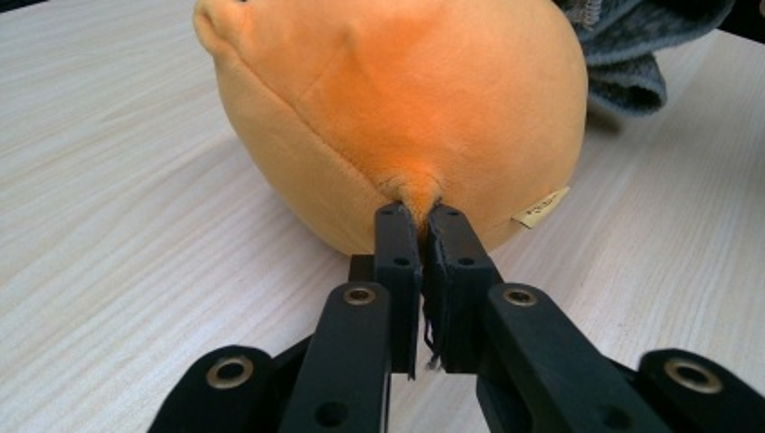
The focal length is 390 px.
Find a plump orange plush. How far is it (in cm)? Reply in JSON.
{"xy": [406, 101], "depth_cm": 11.3}
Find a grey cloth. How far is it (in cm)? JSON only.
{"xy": [625, 29], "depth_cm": 19.9}
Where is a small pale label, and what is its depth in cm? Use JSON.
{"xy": [534, 211], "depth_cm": 12.9}
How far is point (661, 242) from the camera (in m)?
0.19
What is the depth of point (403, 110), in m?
0.11
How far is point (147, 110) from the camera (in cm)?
22.6
